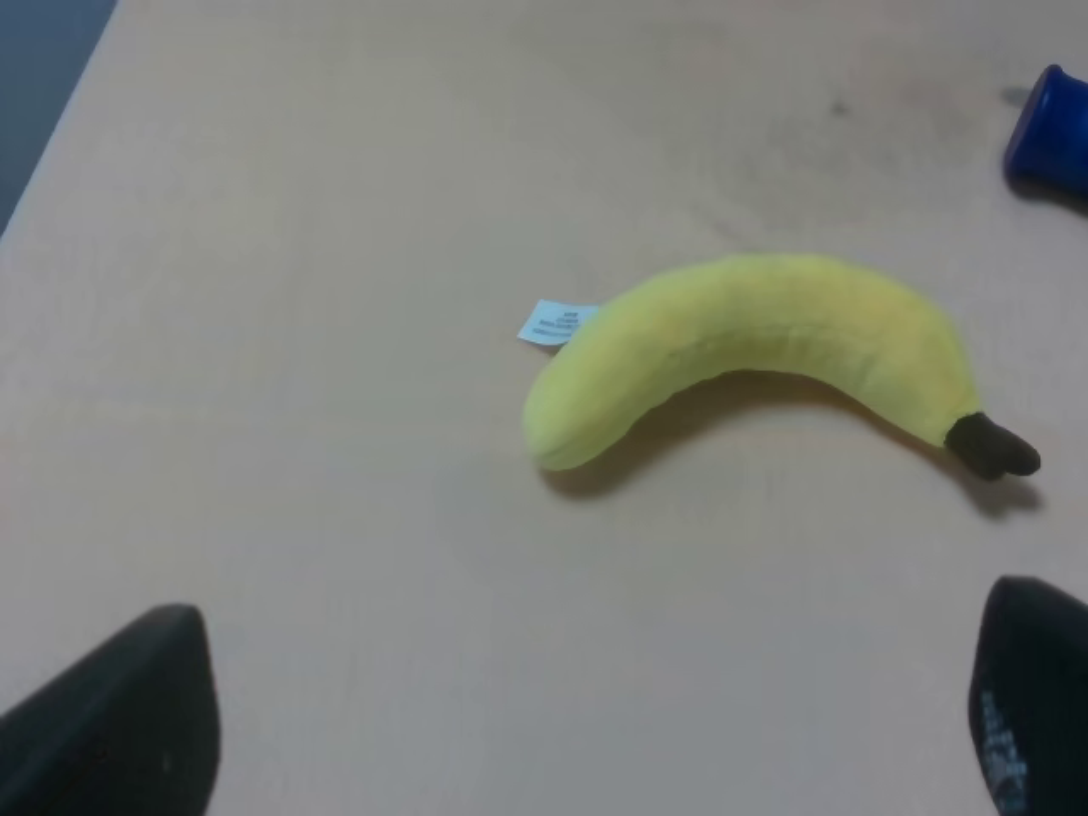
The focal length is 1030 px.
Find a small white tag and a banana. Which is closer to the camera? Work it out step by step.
Small white tag: pixel (553, 322), depth ~ 42.9 cm
Banana: pixel (833, 322), depth ~ 38.1 cm
Depths: 38.1 < 42.9
Answer: banana
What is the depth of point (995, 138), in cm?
49.9
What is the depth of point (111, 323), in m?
0.42
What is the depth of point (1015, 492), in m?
0.40
